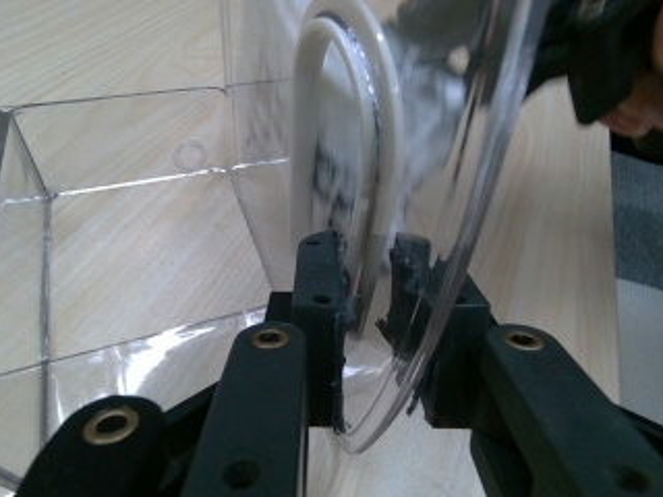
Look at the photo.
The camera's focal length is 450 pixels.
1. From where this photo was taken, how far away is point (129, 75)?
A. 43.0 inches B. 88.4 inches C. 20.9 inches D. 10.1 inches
D
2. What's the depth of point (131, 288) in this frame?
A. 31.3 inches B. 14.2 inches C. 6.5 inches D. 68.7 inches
C
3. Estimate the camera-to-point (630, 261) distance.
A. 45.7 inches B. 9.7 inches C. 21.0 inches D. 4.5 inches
A
